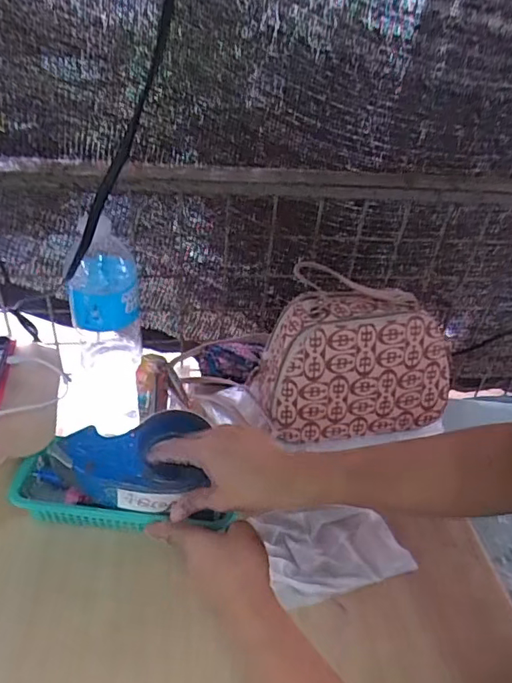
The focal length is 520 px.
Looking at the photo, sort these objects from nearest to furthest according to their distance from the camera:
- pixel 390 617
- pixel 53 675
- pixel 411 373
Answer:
pixel 53 675, pixel 390 617, pixel 411 373

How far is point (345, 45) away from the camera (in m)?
0.586

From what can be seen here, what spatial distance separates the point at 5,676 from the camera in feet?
1.417

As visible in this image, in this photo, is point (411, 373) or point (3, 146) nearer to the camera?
point (3, 146)

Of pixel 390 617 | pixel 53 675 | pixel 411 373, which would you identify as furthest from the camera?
pixel 411 373

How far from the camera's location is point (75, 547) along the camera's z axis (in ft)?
1.664

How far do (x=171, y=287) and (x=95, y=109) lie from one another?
240 millimetres

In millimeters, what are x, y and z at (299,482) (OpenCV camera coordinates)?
(37, 119, 436)

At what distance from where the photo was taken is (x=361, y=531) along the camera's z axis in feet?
1.816

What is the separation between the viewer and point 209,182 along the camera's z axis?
1.867 feet

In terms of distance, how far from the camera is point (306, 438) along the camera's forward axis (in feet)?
2.026

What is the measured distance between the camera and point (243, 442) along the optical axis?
1.480 ft

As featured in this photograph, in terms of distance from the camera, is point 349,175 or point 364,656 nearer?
point 364,656

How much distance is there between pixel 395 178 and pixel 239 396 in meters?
0.328

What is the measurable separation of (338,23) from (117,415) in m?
0.543

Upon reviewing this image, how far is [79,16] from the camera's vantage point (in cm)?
44.5

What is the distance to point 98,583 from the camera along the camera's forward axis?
1.574 feet

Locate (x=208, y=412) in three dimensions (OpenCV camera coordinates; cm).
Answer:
(-5.9, 8.7, 63.3)

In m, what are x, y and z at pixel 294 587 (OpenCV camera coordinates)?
(0.037, 0.237, 0.497)

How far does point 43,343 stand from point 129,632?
40.0cm

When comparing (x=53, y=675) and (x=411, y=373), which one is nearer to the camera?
(x=53, y=675)

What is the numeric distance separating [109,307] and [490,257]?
1.815 feet

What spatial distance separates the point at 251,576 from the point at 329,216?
1.505 feet
